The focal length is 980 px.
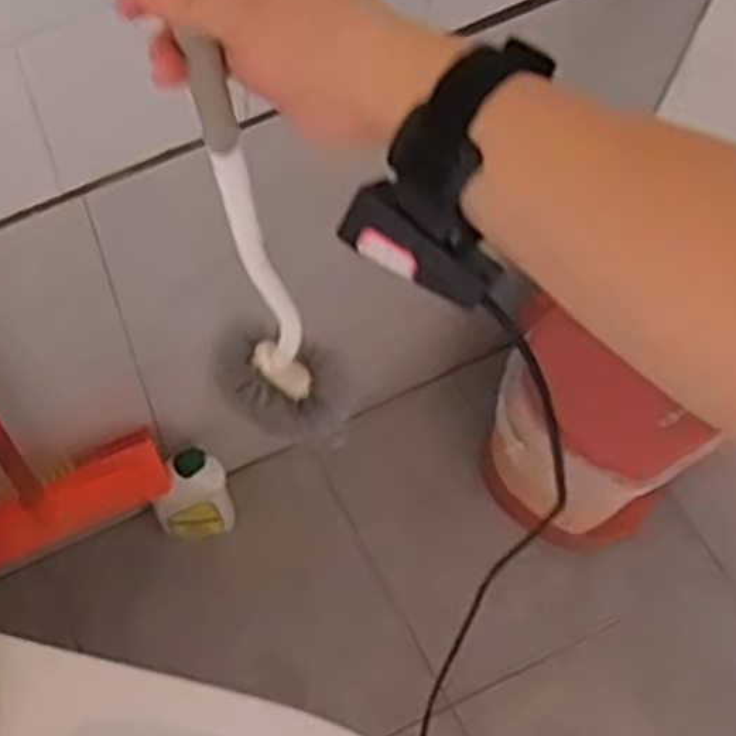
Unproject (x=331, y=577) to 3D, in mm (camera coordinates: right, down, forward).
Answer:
(-52, 276, 1283)

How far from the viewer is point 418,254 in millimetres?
428

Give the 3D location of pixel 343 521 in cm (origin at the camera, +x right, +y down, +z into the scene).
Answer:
(-3.6, 20.6, 130.8)

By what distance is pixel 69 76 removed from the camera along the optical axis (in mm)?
631

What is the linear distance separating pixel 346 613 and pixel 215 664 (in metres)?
0.18

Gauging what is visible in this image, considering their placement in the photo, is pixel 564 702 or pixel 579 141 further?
pixel 564 702

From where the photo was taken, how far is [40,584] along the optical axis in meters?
1.13

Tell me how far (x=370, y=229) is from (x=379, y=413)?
960 mm

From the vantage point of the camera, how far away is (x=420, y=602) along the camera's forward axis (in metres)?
1.31

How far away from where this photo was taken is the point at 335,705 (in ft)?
4.04

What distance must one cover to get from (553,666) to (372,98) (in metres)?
1.03

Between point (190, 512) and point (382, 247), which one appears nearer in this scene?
point (382, 247)

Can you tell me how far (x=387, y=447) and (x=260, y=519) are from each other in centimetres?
21.1

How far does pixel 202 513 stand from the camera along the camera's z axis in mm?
1224

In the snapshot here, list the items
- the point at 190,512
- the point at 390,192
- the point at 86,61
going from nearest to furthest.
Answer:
1. the point at 390,192
2. the point at 86,61
3. the point at 190,512

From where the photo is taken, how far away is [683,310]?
34.3 centimetres

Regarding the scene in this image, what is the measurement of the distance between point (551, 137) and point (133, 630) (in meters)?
0.98

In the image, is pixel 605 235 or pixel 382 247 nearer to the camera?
pixel 605 235

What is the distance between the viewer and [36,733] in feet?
2.76

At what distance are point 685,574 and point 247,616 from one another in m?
0.54

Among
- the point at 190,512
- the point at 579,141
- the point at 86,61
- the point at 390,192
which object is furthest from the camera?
the point at 190,512

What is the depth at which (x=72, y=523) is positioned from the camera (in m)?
1.07

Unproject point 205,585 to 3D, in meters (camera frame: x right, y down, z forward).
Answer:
(-0.210, 0.280, 1.231)
